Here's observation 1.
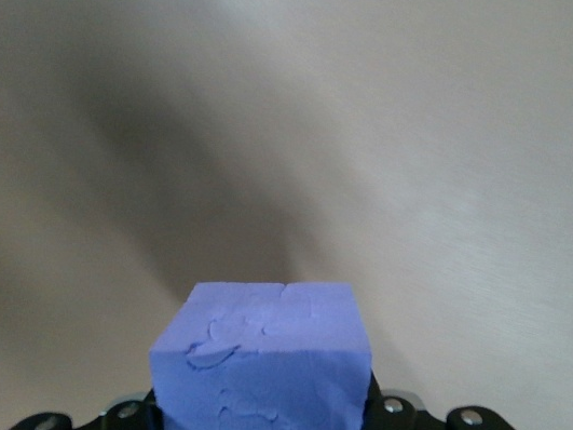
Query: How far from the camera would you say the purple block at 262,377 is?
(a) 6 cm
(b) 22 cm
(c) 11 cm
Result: (c) 11 cm
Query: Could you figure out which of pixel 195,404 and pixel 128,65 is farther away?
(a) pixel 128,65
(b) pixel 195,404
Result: (a) pixel 128,65
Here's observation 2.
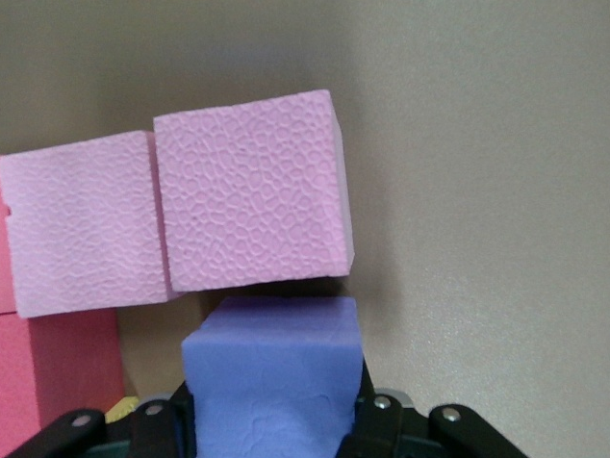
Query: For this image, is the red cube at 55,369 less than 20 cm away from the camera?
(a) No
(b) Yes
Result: (b) Yes
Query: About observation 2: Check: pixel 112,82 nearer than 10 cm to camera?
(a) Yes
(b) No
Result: (b) No
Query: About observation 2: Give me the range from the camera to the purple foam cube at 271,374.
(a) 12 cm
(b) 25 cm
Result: (a) 12 cm
